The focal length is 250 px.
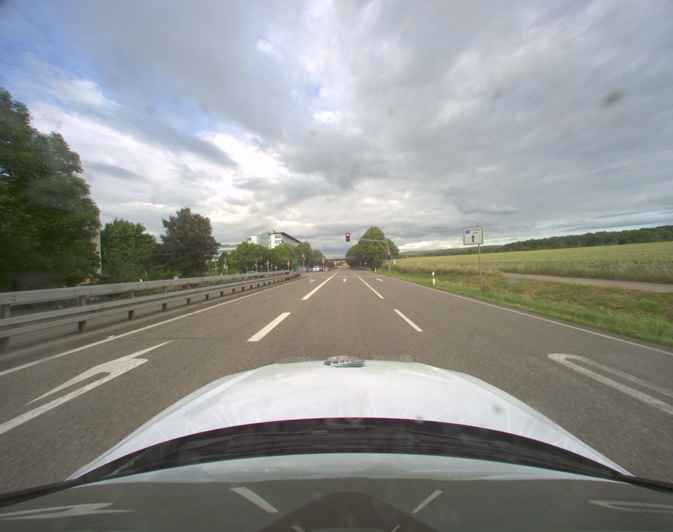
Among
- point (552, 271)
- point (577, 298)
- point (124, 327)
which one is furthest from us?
point (552, 271)

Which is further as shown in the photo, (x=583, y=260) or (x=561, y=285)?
(x=583, y=260)

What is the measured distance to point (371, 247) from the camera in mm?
75280

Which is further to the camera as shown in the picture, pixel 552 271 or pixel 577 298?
pixel 552 271

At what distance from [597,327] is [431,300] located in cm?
505

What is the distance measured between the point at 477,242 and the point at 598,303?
5691 mm

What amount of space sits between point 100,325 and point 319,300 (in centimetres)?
698

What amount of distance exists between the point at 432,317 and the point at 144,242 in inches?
2247

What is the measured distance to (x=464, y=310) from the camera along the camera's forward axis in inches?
327

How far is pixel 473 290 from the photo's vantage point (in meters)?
14.6

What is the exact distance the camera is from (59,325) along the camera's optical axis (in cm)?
506

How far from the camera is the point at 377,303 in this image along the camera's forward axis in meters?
9.85

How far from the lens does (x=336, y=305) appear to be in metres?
9.59

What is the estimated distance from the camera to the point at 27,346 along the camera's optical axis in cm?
497

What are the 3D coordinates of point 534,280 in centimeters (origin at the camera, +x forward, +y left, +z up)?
(1408, -1079, -91)

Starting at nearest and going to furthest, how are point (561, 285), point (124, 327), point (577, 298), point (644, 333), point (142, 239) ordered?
1. point (644, 333)
2. point (124, 327)
3. point (577, 298)
4. point (561, 285)
5. point (142, 239)

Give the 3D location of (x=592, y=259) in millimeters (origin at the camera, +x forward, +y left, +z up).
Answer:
(18210, -18200, 381)

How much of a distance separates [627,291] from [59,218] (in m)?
26.3

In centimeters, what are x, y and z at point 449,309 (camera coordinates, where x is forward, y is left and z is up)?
(835, -360, -148)

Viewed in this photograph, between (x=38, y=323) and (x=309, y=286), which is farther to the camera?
(x=309, y=286)

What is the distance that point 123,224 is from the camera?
45283mm

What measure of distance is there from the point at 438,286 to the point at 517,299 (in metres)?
6.48

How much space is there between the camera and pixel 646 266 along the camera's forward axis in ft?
41.1
